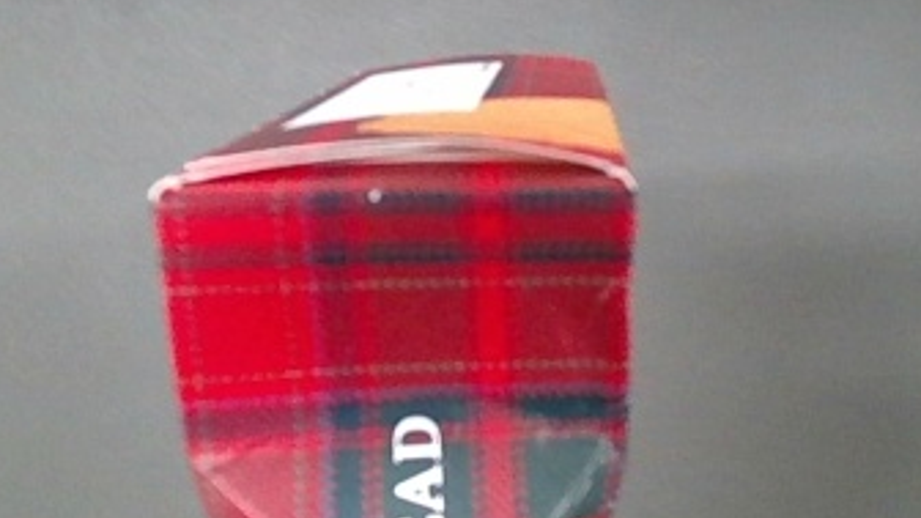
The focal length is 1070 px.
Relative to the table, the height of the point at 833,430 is 0 mm.
